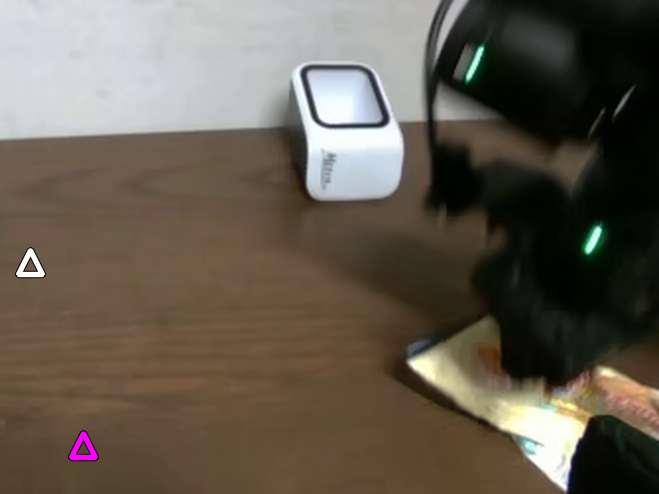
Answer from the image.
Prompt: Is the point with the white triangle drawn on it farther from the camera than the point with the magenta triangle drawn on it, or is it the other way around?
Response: the point with the white triangle drawn on it

